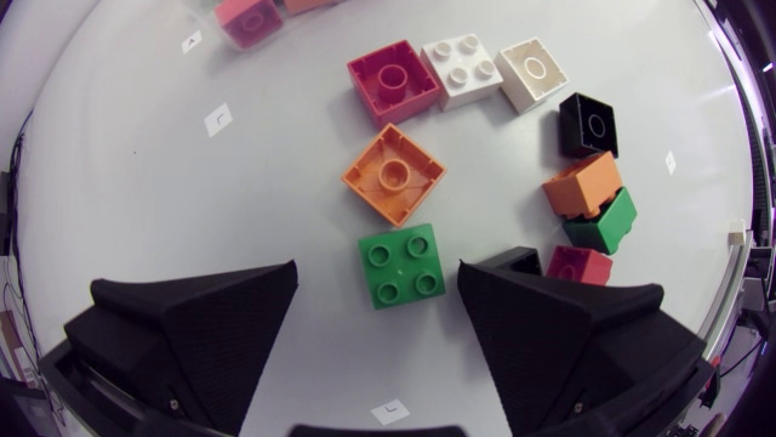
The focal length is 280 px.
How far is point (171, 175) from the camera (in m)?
0.139
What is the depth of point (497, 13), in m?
0.140
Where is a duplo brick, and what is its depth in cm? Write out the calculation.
Pixel: (400, 266)
Edge pixels: (365, 274), (438, 258)
Apparent size = sqrt((438 - 365)^2 + (274 - 258)^2) = 75 px
Real size ≈ 3.1 cm
Depth = focal length * real size / apparent size = 280 * 3.1 / 75 = 11.6 cm
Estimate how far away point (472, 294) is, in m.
0.099
